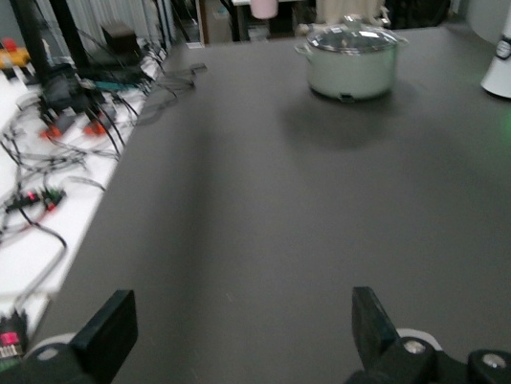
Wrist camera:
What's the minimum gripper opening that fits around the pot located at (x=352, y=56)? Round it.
25 centimetres.
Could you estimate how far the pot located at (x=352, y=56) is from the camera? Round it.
90 centimetres.
